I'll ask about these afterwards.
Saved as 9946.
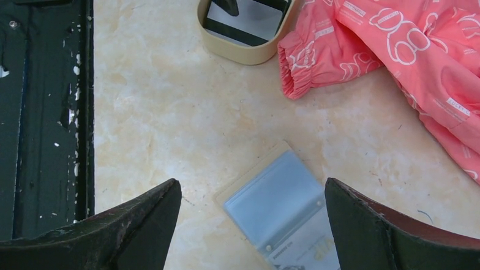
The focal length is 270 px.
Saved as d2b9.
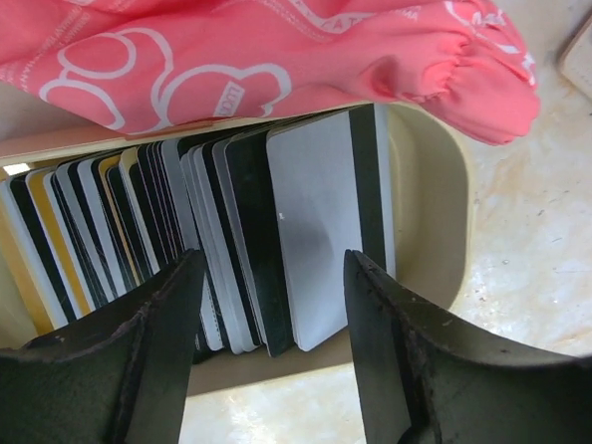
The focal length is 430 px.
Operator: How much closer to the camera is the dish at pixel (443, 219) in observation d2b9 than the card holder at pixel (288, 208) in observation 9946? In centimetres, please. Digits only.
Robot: 11.9
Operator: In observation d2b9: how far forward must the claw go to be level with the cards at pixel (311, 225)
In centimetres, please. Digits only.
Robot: 1.0
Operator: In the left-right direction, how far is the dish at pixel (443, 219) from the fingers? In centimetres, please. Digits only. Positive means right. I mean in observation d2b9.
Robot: 6.5
